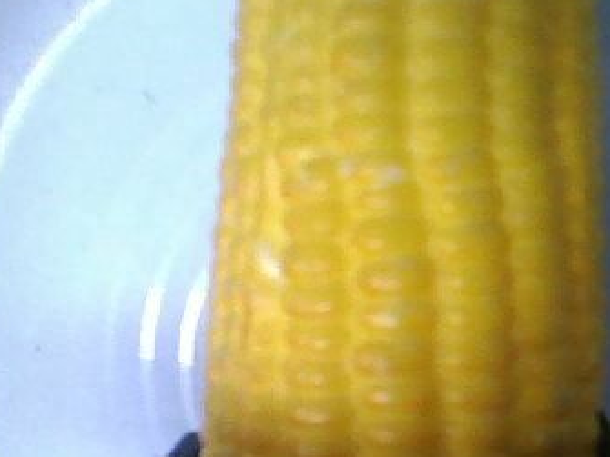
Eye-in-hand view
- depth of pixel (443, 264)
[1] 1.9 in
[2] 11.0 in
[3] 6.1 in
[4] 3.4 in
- [4] 3.4 in
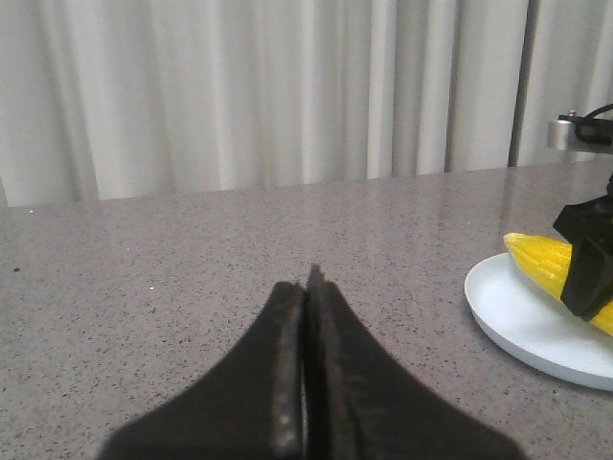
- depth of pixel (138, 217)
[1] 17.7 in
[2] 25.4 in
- [2] 25.4 in
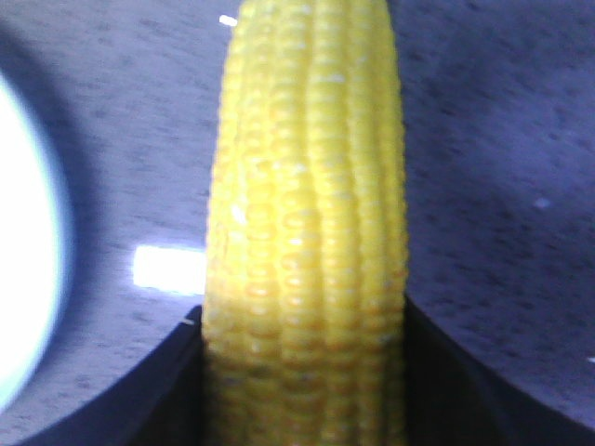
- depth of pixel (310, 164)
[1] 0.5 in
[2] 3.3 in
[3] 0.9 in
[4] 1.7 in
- [2] 3.3 in
